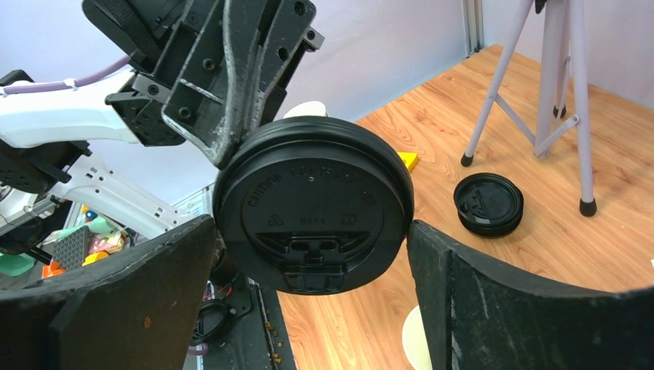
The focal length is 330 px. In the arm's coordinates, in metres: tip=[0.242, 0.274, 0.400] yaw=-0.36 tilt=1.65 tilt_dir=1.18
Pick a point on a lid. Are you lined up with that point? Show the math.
Lid: at (489, 200)
Going straight down, the gripper lands at: (310, 223)
Error right in the picture: about 0.150 m
Error up in the picture: about 0.242 m
Picture right, in the arm's axes = (cos(yaw), sin(yaw)) = (cos(-0.36), sin(-0.36)) = (0.936, -0.352)
Picture up, in the arm's axes = (-sin(yaw), cos(yaw)) = (0.352, 0.936)
Move = error right * picture right + error up * picture up = 0.150 * (0.936, -0.352) + 0.242 * (0.352, 0.936) = (0.226, 0.174) m
New position = tip + move = (0.242, 0.274) + (0.226, 0.174) = (0.468, 0.448) m
Distance to move = sqrt(0.226^2 + 0.174^2) = 0.285 m
Lined up (within 0.02 m)? 0.285 >= 0.02, so no
